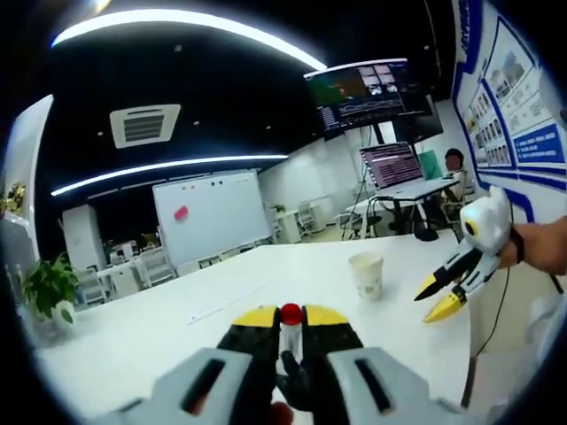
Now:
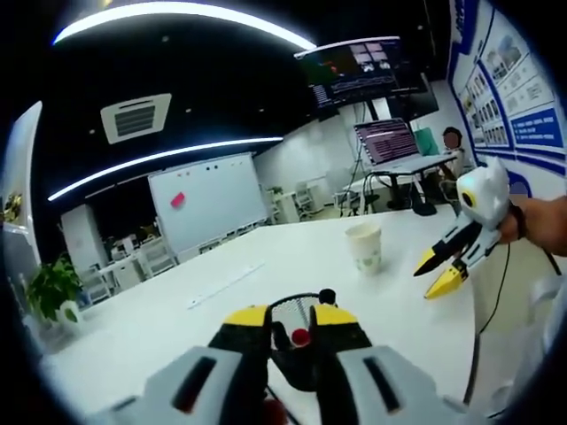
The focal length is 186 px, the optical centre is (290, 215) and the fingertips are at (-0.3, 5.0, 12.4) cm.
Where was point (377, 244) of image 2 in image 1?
[379, 273]
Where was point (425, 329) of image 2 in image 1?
[424, 352]
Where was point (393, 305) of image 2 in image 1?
[393, 329]
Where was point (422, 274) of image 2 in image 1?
[422, 298]
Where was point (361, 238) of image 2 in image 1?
[364, 267]
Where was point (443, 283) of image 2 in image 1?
[442, 309]
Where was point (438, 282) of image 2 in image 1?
[438, 308]
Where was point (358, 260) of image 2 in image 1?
[359, 288]
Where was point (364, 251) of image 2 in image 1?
[366, 278]
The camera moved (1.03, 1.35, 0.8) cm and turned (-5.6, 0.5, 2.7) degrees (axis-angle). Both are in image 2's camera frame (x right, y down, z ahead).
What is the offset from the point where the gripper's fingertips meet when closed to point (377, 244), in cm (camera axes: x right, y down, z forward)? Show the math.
In image 1: (379, 273)
Lens distortion: too large to triangulate
Depth by eye ≈ 32.6 cm
Right of the camera ≈ 16.7 cm
Down from the camera ≈ 5.6 cm
Offset = (right, down, depth) - fingertips = (16.7, 5.6, 32.6) - (-0.3, 5.0, 12.4) = (17.0, 0.6, 20.2) cm
Between the fingers? no
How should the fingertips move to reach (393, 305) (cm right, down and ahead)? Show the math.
In image 1: (393, 329)
Lens distortion: too large to triangulate
Depth by eye ≈ 23.7 cm
Right of the camera ≈ 16.4 cm
Down from the camera ≈ 14.2 cm
Offset = (right, down, depth) - fingertips = (16.4, 14.2, 23.7) - (-0.3, 5.0, 12.4) = (16.7, 9.2, 11.3) cm
Between the fingers? no
